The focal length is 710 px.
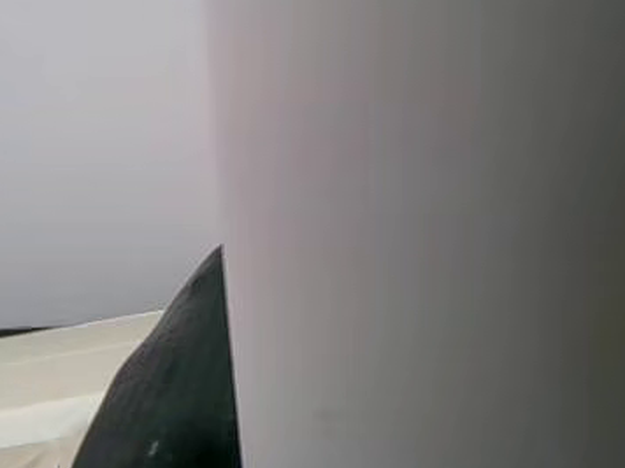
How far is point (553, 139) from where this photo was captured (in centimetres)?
4.4

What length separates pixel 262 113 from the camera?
0.179 feet

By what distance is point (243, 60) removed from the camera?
0.055 meters

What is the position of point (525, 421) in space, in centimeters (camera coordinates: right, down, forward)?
(1.6, 1.4, 5.3)

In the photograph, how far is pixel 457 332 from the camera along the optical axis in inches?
2.03

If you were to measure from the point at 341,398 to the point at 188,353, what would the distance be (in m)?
0.016

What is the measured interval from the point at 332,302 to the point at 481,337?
0.45 inches

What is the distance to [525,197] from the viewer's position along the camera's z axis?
0.046 metres

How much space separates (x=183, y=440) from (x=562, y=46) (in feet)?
0.143

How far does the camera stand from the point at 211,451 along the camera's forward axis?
0.063m

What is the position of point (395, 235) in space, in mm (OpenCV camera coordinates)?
(6, 0, 50)

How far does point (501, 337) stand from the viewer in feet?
0.167

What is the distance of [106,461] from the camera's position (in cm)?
6.2

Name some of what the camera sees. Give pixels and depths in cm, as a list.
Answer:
- white leg (545,188): 4.6 cm
